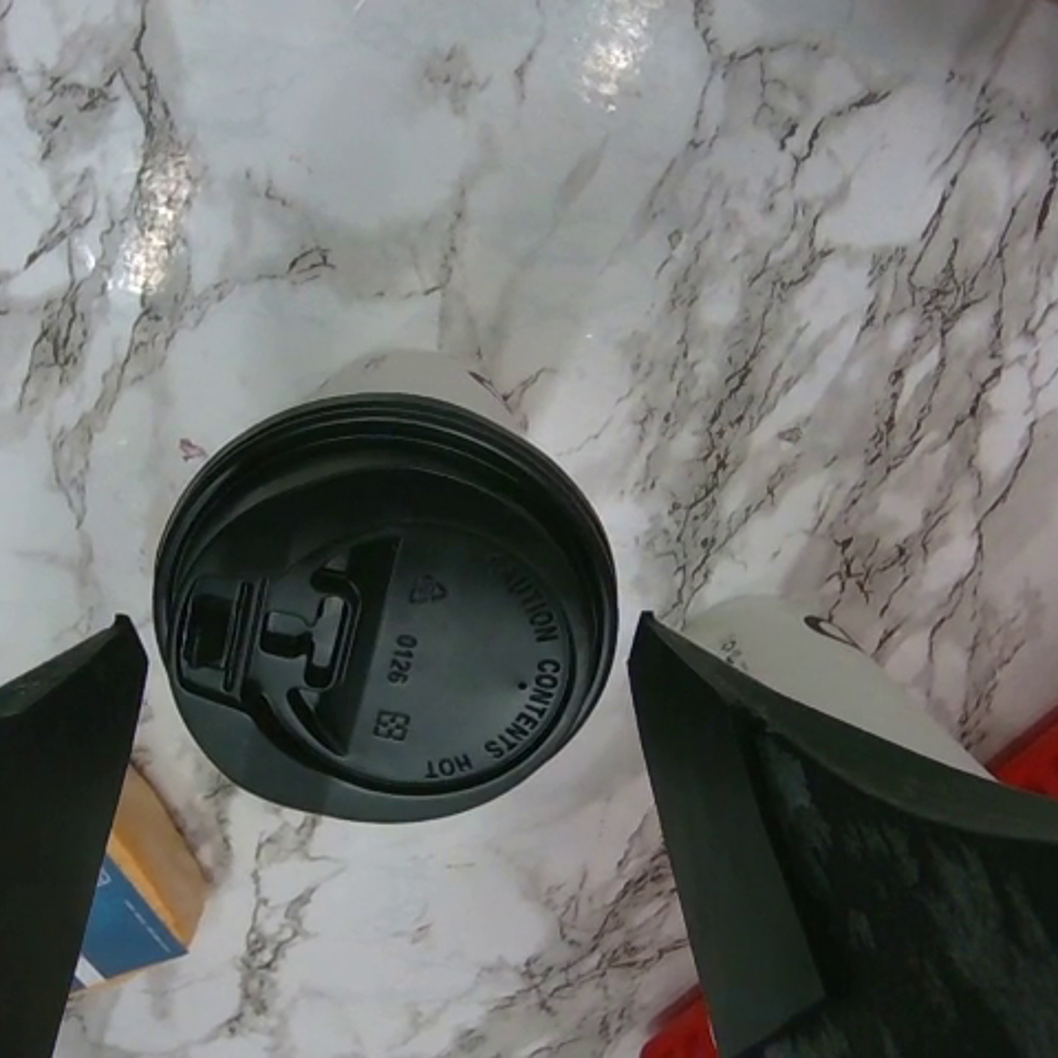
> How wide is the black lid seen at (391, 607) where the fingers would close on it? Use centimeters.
about 8.5cm
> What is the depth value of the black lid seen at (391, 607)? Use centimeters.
about 15.7cm
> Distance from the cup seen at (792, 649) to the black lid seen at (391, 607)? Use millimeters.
about 146mm
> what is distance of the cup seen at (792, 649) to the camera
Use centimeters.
about 24.7cm
